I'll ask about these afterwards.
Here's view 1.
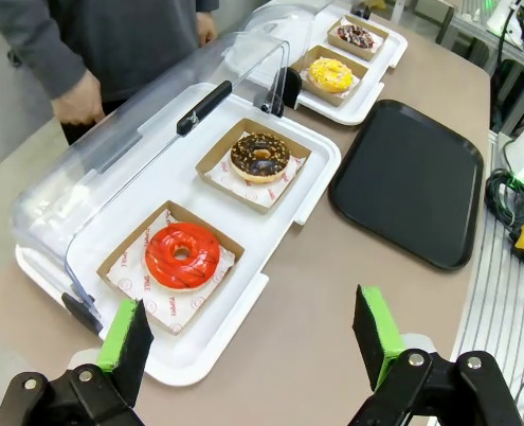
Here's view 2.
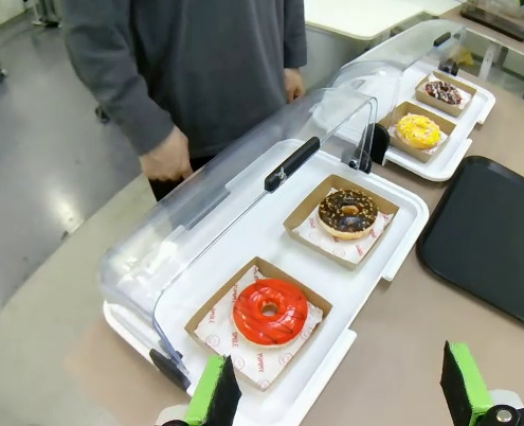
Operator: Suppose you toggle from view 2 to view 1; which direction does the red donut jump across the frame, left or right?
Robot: left
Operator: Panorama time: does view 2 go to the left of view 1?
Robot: yes
